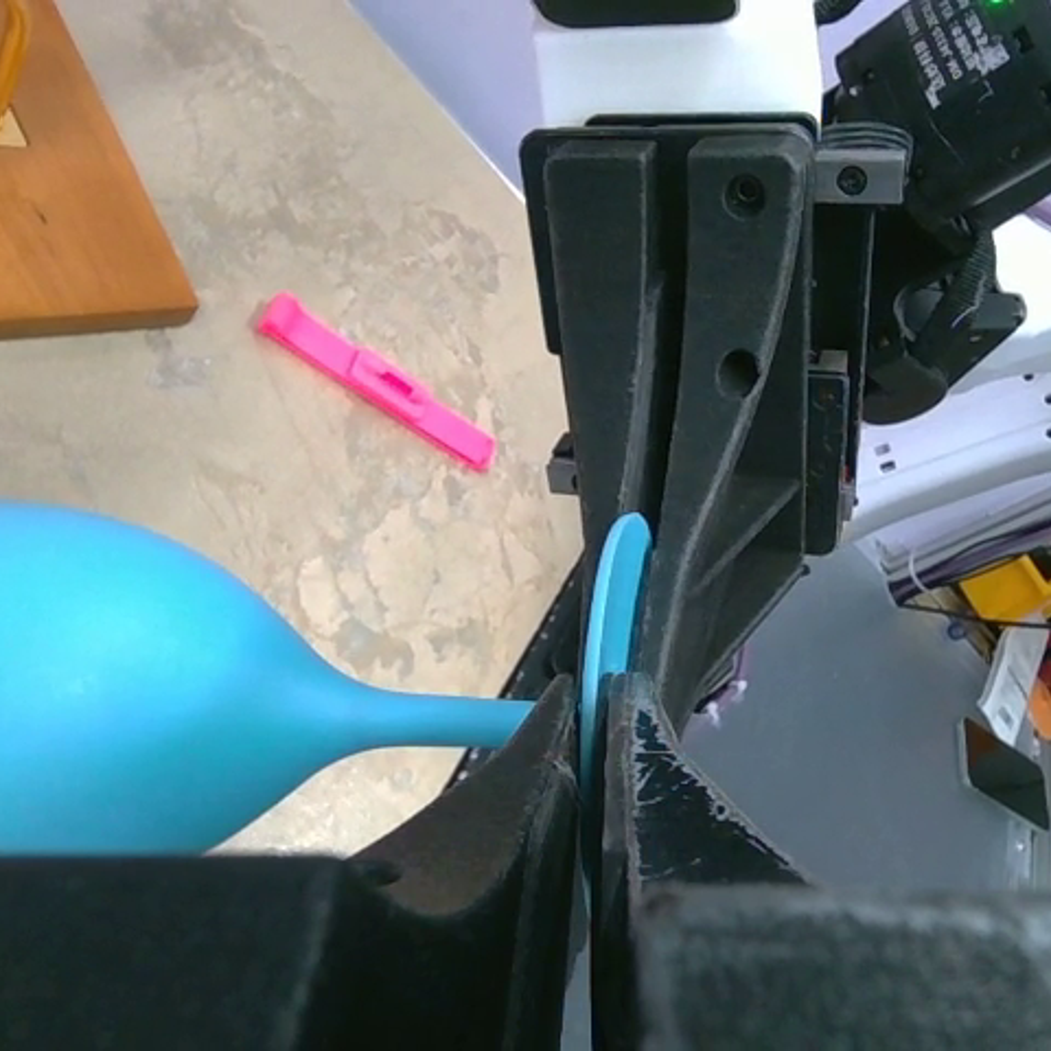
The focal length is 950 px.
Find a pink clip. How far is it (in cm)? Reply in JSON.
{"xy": [351, 362], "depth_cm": 55.8}
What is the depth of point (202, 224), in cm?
53.3
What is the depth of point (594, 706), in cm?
13.5
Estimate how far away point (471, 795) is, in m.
0.097
